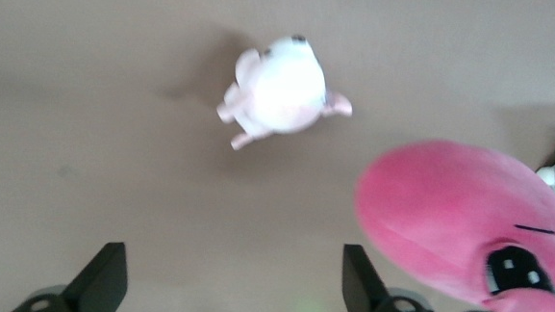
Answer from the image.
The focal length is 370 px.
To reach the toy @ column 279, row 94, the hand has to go right.
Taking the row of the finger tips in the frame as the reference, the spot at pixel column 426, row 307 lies below it.
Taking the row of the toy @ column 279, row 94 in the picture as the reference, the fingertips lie below it.
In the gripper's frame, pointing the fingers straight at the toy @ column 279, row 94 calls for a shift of 1.3 in right and 2.9 in up.
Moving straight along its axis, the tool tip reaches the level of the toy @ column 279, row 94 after 10.1 in.
